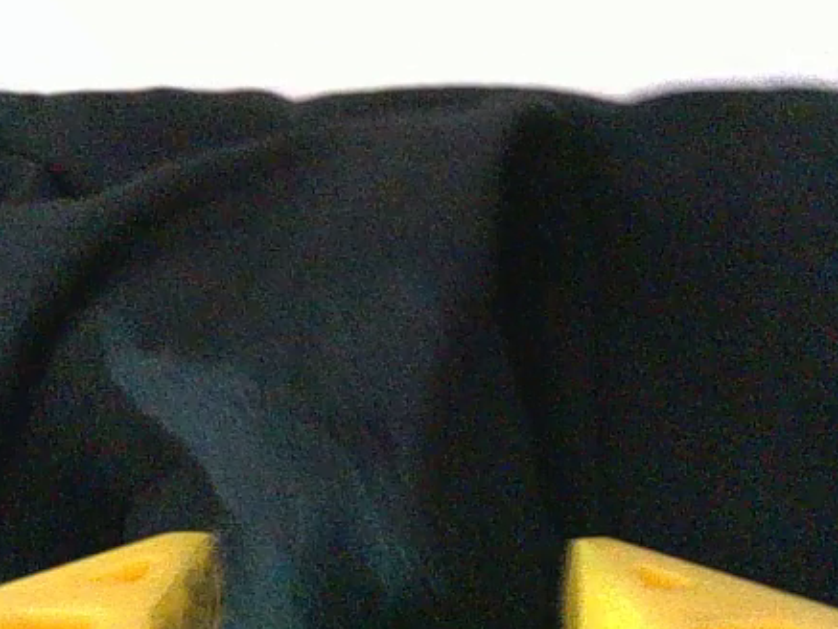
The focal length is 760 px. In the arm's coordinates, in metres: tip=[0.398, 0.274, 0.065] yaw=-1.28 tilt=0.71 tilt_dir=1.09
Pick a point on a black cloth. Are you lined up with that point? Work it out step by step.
Black cloth: pixel (334, 415)
Where the gripper would land if lowered straight down: (399, 567)
Error right in the image ~ -0.010 m
Error up in the image ~ 0.019 m
Image right, in the arm's axes = (cos(yaw), sin(yaw)) = (cos(-1.28), sin(-1.28)) = (0.287, -0.958)
Image up, in the arm's axes = (-sin(yaw), cos(yaw)) = (0.958, 0.287)
Move = error right * image right + error up * image up = -0.010 * (0.287, -0.958) + 0.019 * (0.958, 0.287) = (0.015, 0.015) m
Goal = tip + move = (0.398, 0.274) + (0.015, 0.015) = (0.413, 0.289) m
Length of the move = sqrt(0.015**2 + 0.015**2) = 0.021 m
Lined up (within 0.02 m)? 0.021 >= 0.02, so no
